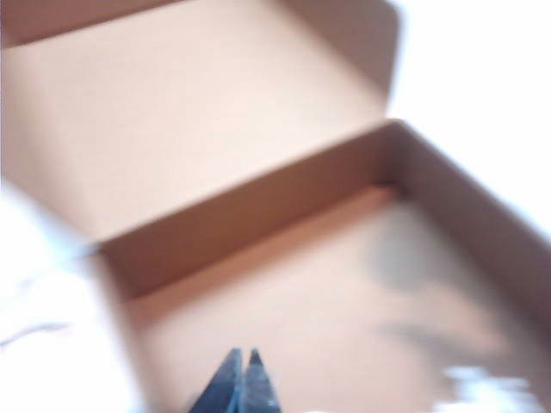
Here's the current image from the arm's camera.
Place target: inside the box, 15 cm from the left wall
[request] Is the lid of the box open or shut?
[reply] Open
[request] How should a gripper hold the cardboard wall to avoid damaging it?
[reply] Pinch it gently, without crushing it
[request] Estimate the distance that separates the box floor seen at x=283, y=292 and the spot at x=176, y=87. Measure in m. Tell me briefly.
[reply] 0.147m or so.
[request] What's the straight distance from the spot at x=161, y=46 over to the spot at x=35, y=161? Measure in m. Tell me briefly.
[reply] Approximately 0.128m.
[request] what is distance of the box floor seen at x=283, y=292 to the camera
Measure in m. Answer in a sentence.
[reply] That's 0.235m.
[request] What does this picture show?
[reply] A blurry close view of an open brown cardboard box on a bright white surface, with dark gripper tips at the bottom edge and a whitish item in the lower right.
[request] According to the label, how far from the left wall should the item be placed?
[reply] 15 cm
